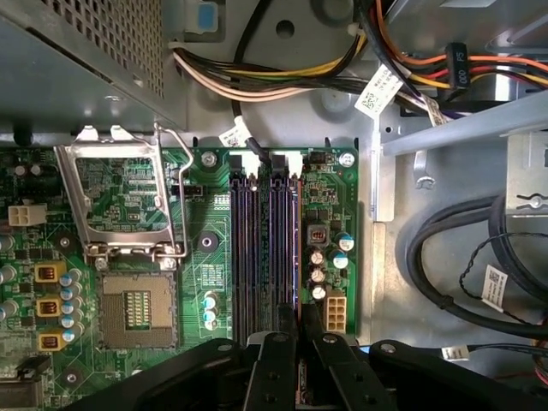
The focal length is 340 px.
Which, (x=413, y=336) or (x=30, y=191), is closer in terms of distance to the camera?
(x=30, y=191)

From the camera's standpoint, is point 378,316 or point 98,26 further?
point 378,316

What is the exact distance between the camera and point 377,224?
0.195m

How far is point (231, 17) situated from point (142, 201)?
0.359ft

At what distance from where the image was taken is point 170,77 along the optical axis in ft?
0.508

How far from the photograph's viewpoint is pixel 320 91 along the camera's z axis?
18.6 centimetres

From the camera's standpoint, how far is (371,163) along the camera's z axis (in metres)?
0.187

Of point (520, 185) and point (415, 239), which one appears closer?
point (520, 185)

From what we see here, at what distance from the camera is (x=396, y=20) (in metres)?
0.134

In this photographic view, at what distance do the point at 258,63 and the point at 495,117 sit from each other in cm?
12.6

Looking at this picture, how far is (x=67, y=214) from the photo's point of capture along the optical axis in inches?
6.96

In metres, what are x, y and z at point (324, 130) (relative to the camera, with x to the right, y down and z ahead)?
(0.027, -0.044, 0.187)

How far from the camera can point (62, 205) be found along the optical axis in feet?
0.577

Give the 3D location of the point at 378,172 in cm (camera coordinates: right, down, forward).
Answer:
(5.7, -2.0, 18.5)

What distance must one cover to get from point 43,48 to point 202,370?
0.283ft

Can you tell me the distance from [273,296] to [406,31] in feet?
0.445

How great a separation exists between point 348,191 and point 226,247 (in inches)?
2.83

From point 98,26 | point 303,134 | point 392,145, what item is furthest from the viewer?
point 303,134

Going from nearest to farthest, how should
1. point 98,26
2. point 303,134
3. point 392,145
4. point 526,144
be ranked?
point 98,26
point 526,144
point 392,145
point 303,134

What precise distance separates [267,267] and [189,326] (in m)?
0.057

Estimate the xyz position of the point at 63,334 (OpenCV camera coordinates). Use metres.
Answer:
(-0.109, 0.064, 0.173)

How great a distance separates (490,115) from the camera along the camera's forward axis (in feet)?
0.305

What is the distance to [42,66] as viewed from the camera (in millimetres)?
78
